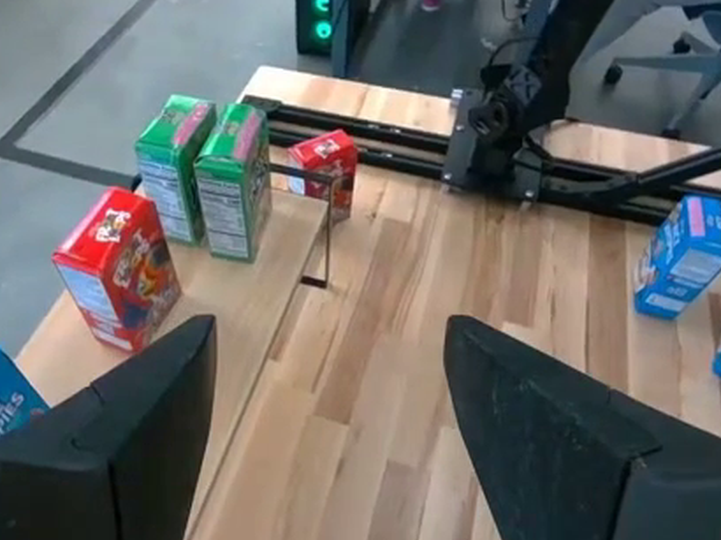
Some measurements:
> With sorted(objs, key=lambda o: o.x), would the green cereal box @ (234, 185) appear after or before a detection at the image's centre column?
before
> Is there more horizontal room between the green cereal box @ (234, 185) and the left edge of the photo than between it and the right edge?
no
